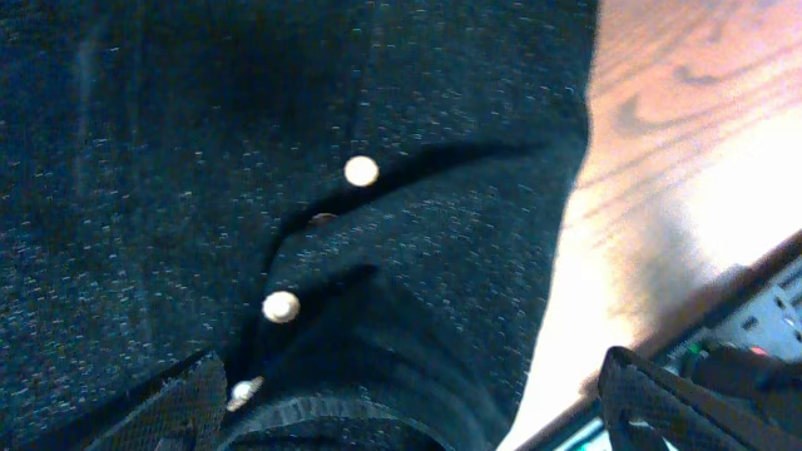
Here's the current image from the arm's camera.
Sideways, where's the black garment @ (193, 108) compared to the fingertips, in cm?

15.5 centimetres left

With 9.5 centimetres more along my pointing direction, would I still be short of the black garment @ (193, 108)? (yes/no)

yes

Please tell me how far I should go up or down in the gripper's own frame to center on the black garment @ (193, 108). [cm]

1.9 centimetres up

